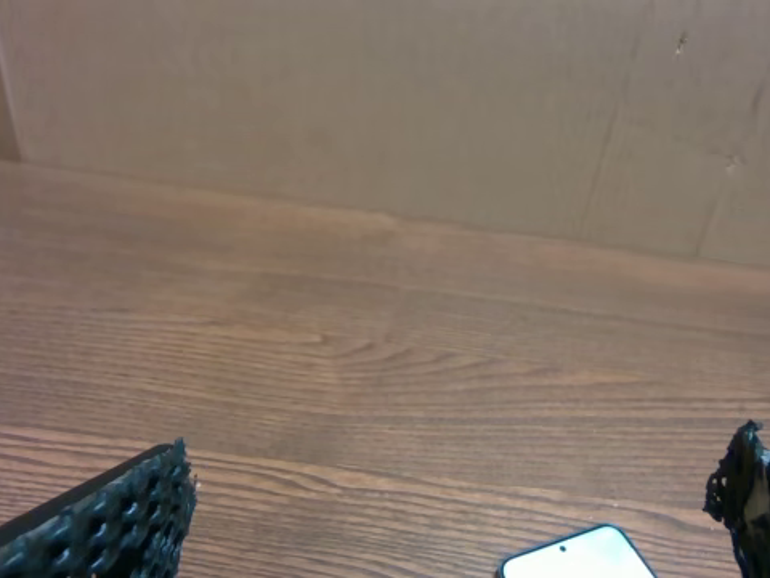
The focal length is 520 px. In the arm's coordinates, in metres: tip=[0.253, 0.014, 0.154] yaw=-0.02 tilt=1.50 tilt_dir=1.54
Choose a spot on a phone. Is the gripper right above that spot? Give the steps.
Phone: at (591, 554)
Spot straight below the gripper: below the picture
Error right in the picture ≈ 0.102 m
Error up in the picture ≈ 0.094 m
Picture right, in the arm's axes = (cos(yaw), sin(yaw)) = (cos(-0.02), sin(-0.02)) = (1.000, -0.020)
Picture up, in the arm's axes = (-sin(yaw), cos(yaw)) = (0.020, 1.000)
Move = error right * picture right + error up * picture up = 0.102 * (1.000, -0.020) + 0.094 * (0.020, 1.000) = (0.104, 0.092) m
Goal = tip + move = (0.253, 0.014) + (0.104, 0.092) = (0.357, 0.106) m
Distance to move = sqrt(0.104^2 + 0.092^2) = 0.139 m
Lined up (within 0.02 m)? 0.139 >= 0.02, so no
